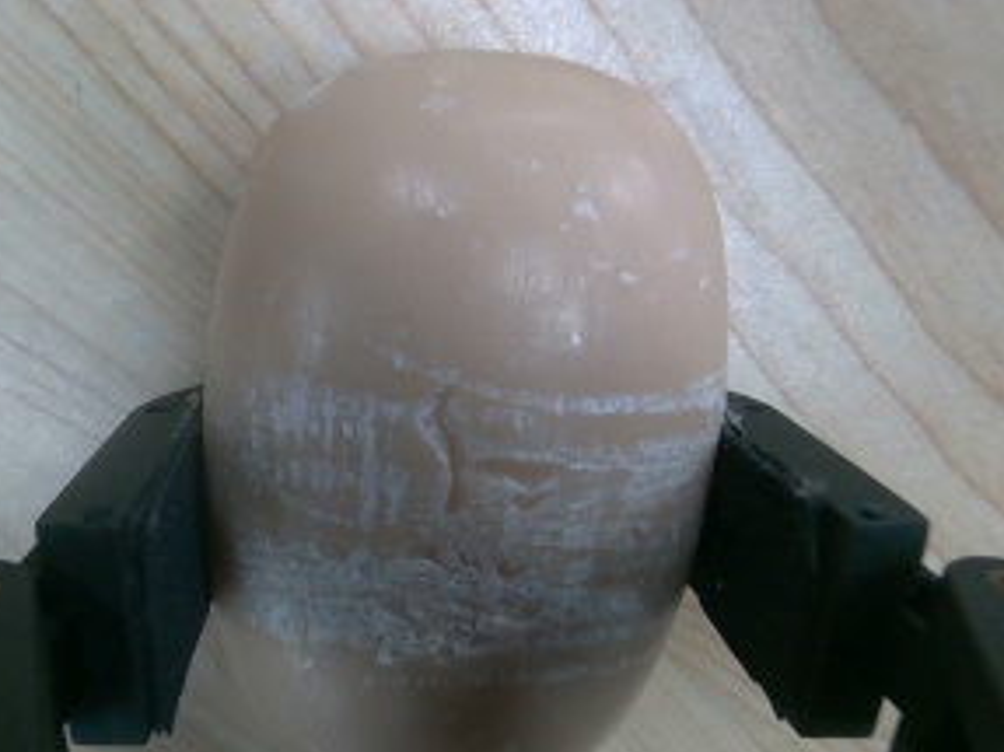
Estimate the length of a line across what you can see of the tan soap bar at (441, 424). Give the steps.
Physical size ≈ 5.1 cm
Edge pixels: (208, 424), (718, 424)
Apparent size = 718 - 208 = 510 px
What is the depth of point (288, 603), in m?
0.075
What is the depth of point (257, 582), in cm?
7.6
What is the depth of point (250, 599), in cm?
7.8
